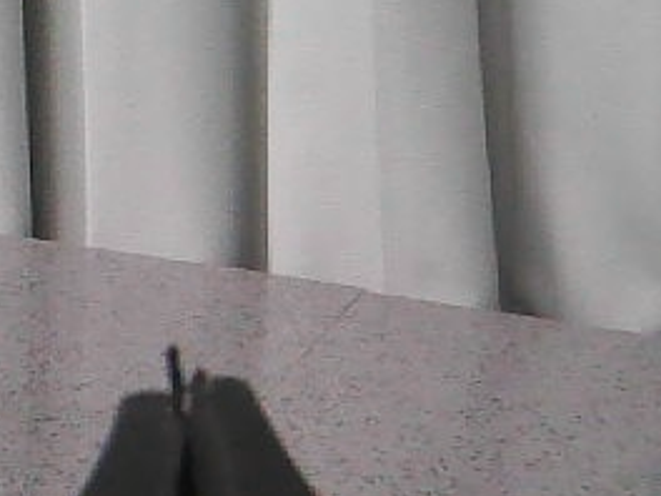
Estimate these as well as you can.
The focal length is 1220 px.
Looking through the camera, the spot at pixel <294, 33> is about 657 millimetres away.
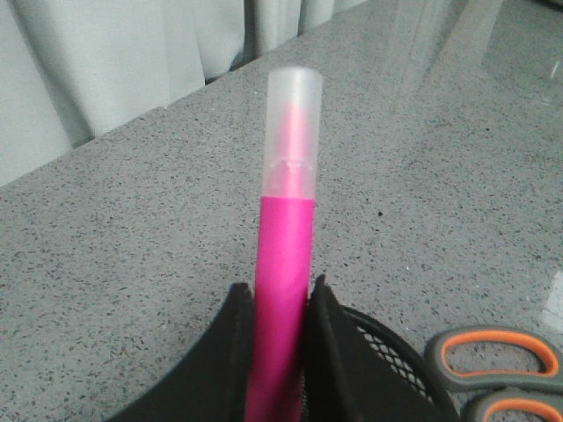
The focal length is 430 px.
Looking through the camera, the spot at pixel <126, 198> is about 318 millimetres away.
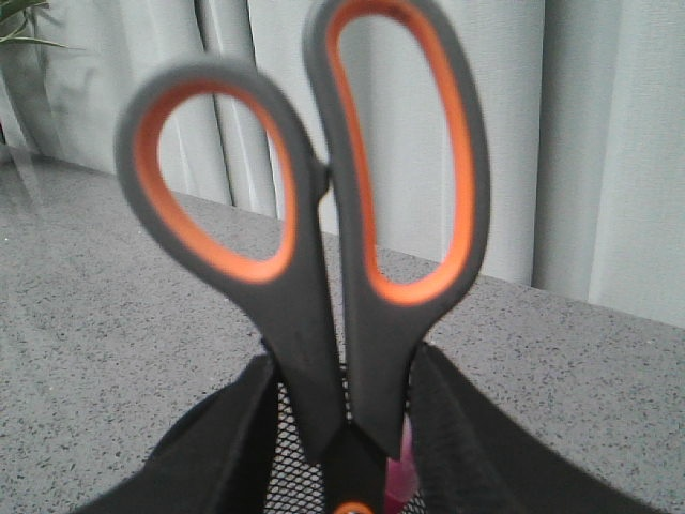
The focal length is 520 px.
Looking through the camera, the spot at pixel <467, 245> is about 102 millimetres away.
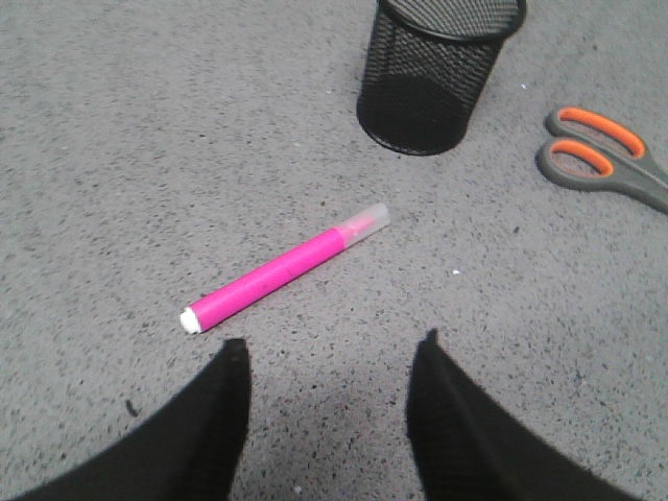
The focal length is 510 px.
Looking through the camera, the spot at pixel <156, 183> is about 320 millimetres away.
